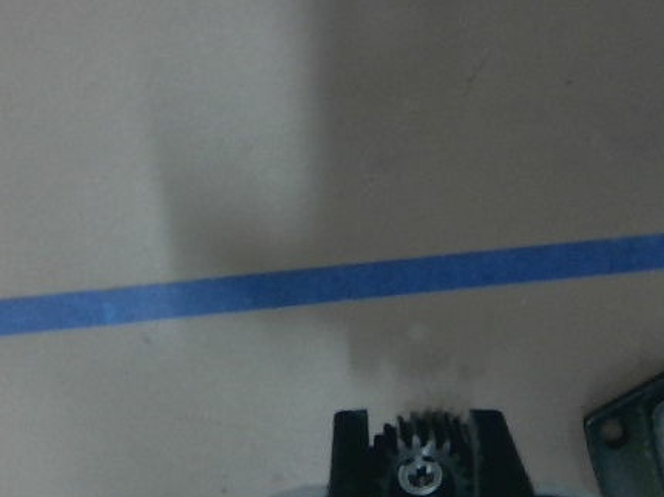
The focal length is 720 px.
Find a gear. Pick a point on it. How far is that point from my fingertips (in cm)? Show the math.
Where the fingertips would meet: pixel (417, 455), depth ≈ 16.0 cm
Gear: pixel (422, 451), depth ≈ 14.1 cm
Forward = object depth − fingertip depth = 14.1 − 16.0 = -1.9 cm
Right of the fingertips ≈ -0.1 cm
Down from the fingertips ≈ -0.8 cm
Total distance = √(forward² + right² + down²) = √((-1.9)² + (-0.1)² + (-0.8)²) = 2.1 cm
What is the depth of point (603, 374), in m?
0.197
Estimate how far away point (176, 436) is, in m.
0.196
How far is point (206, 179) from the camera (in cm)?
18.3
